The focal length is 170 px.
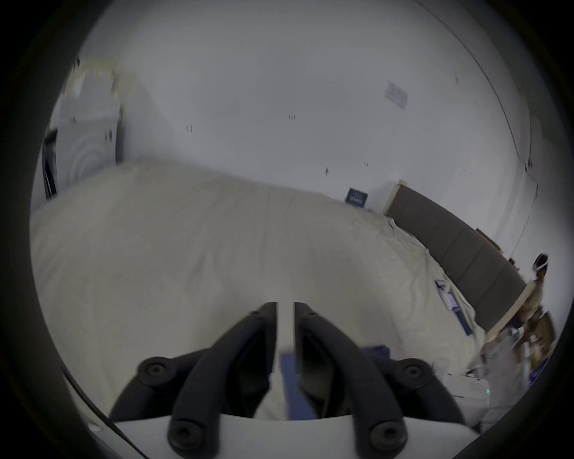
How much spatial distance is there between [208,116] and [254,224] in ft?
2.833

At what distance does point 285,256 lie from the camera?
0.452 m

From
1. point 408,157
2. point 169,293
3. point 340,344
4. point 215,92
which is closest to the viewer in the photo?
point 340,344

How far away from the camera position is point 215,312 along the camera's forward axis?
0.258 metres

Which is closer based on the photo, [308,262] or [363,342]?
[363,342]

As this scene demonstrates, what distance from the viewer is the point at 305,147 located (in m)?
1.017

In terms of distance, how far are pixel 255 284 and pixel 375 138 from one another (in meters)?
1.235

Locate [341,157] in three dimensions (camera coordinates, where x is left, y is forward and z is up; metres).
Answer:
(-0.373, 1.067, 0.505)

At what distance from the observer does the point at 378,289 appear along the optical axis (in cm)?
44.6

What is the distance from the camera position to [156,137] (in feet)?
2.747

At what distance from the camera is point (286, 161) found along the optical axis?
1.055m

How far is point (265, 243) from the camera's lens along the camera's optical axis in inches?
18.58

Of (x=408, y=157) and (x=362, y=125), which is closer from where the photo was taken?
(x=362, y=125)

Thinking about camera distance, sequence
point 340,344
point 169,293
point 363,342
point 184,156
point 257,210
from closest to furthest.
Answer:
point 340,344, point 169,293, point 363,342, point 257,210, point 184,156

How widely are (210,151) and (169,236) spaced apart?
82.2 centimetres

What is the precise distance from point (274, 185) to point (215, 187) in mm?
485

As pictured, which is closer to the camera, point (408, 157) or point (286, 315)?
point (286, 315)

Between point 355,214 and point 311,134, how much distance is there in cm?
58.3

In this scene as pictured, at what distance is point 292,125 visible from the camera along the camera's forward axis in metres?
0.937

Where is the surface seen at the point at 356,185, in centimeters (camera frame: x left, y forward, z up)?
(-51.6, 118.2, 33.7)

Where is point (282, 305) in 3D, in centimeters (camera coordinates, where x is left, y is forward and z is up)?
(1.0, 31.9, -15.1)

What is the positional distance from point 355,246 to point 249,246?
16.03 inches

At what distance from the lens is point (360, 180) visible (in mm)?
1167
